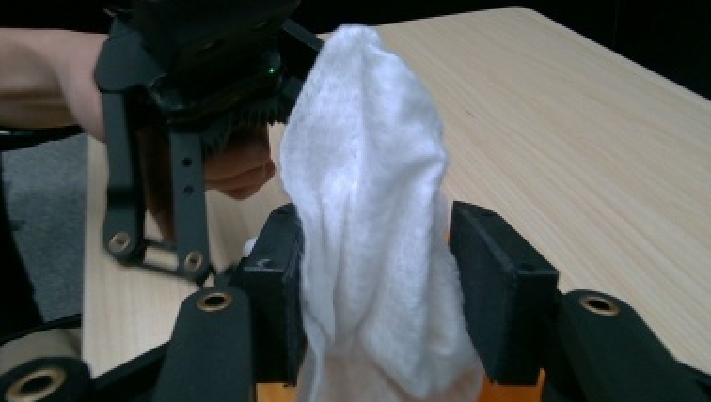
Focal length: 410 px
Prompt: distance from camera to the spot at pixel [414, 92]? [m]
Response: 0.084 meters

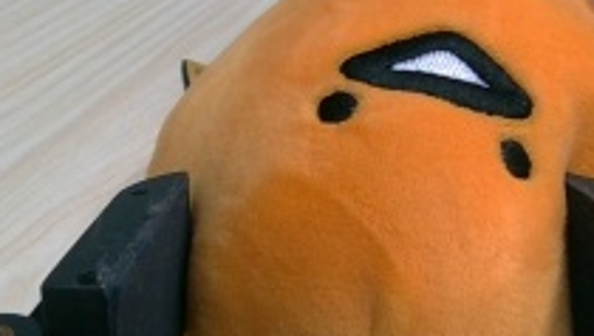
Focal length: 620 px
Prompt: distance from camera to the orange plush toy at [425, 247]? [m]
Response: 0.076 meters

